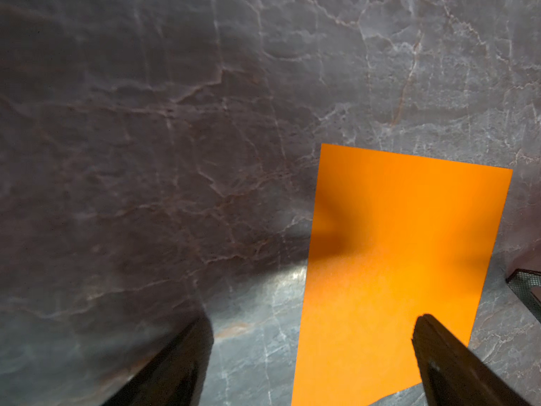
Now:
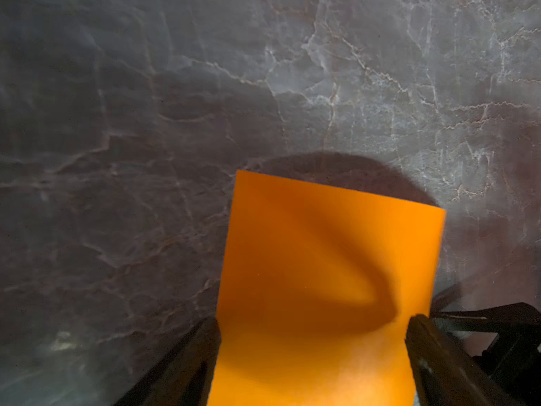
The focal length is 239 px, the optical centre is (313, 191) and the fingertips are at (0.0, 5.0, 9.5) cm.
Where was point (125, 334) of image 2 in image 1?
[228, 258]
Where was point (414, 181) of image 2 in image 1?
[478, 140]
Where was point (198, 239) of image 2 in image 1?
[289, 178]
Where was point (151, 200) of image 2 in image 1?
[253, 137]
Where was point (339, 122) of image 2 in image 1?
[419, 73]
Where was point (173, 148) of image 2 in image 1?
[274, 87]
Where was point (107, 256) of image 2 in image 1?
[216, 185]
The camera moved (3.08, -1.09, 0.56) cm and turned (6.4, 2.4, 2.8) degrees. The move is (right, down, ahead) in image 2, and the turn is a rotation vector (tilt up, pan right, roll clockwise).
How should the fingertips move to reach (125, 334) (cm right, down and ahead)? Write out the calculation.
Match in image 1: (228, 258)
Lens distortion: small
Corrected for the turn = (228, 258) rotated by (-6.4, -2.4, -2.8) degrees = (217, 294)
Disparity in x = 217 - 125 = 92 px
Pixels from centre = 217 - 313 = -96 px
Depth = (focal length * move right - pixels from centre * move ahead) / disparity = (239 * 3.08 - (-96) * 0.56) / 92 = (736.12 - (-53.76)) / 92 = 789.88 / 92 = 8.6 cm
Right of the camera ≈ -6.8 cm
Down from the camera ≈ 4.8 cm
From the fingertips = (right, down, depth) - fingertips = (-6.8, 4.8, 8.6) - (0.0, 5.0, 9.5) = (-6.8, -0.2, -0.9) cm
Between the fingers? no
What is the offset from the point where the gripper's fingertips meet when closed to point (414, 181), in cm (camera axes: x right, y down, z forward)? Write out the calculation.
Match in image 1: (478, 140)
Lens distortion: small
Corrected for the turn = (478, 140) rotated by (-6.4, -2.4, -2.8) degrees = (459, 161)
Disparity in x = 459 - 414 = 45 px
Pixels from centre = 459 - 313 = 146 px
Depth = (focal length * move right - pixels from centre * move ahead) / disparity = (239 * 3.08 - 146 * 0.56) / 45 = (736.12 - 81.76) / 45 = 654.36 / 45 = 14.5 cm
Right of the camera = (x - centre x) * depth / focal length = (414 - 313) * 14.5 / 239 = 6.1 cm
Down from the camera = (y - centre y) * depth / focal length = (181 - 191) * 14.5 / 239 = -0.6 cm
From the fingertips = (right, down, depth) - fingertips = (6.1, -0.6, 14.5) - (0.0, 5.0, 9.5) = (6.1, -5.6, 5.0) cm
Between the fingers? no
